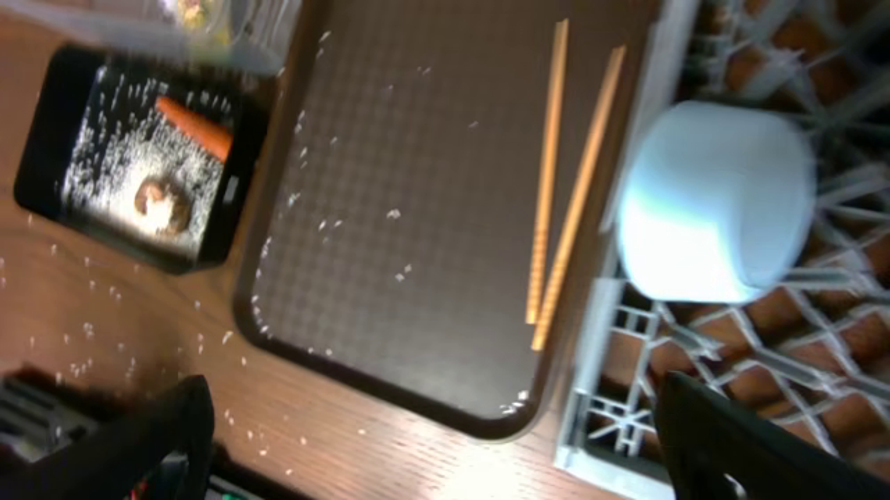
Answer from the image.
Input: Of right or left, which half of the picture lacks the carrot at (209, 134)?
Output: right
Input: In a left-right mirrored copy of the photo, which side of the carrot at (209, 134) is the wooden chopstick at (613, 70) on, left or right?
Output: left
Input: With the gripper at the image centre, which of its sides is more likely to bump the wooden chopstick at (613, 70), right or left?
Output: right
